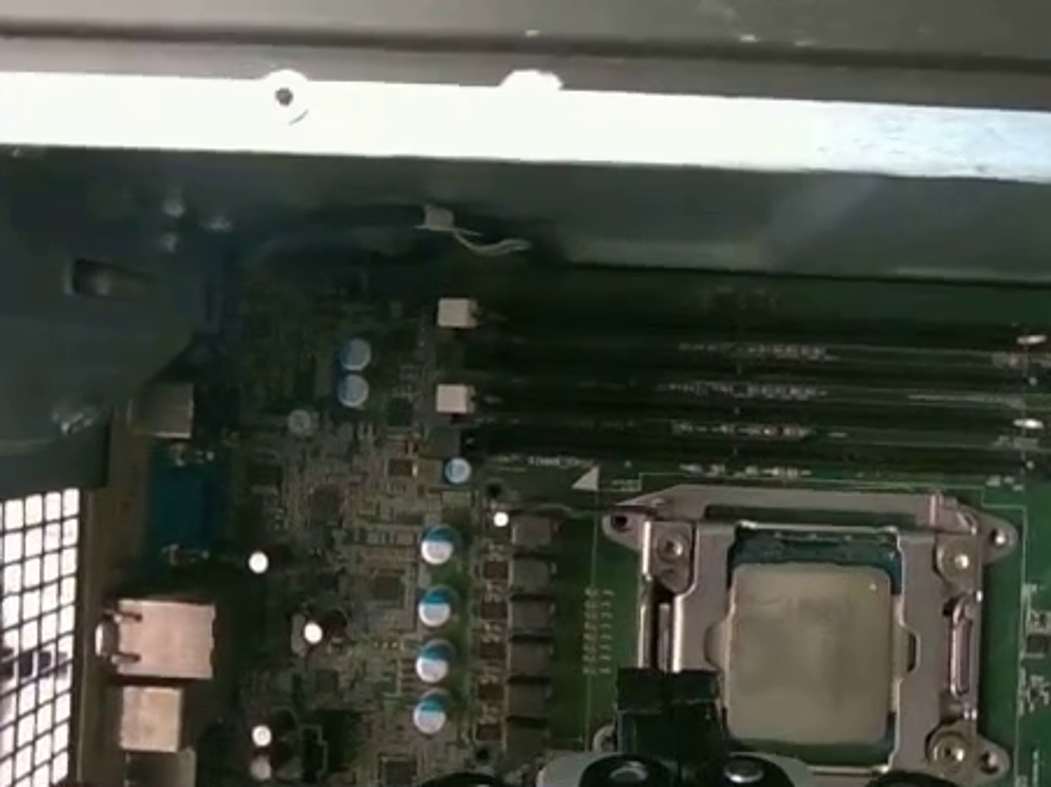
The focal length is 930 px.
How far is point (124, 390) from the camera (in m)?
0.178
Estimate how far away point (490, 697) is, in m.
0.231
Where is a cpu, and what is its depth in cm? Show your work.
Position in the image: (807, 653)
Edge pixels: (718, 661), (896, 661)
Size in pixels = 896 − 718 = 178 px
Actual size ≈ 4.2 cm
Distance = focal length × actual size ÷ size in pixels = 930 × 4.2 ÷ 178 = 21.9 cm
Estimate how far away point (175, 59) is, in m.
0.086
